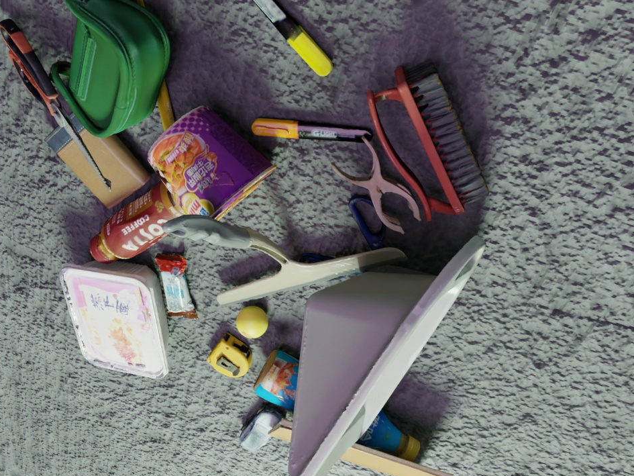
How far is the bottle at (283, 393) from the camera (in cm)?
78.6
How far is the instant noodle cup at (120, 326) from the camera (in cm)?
83.6
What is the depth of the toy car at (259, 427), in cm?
88.6
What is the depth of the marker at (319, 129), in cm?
62.0
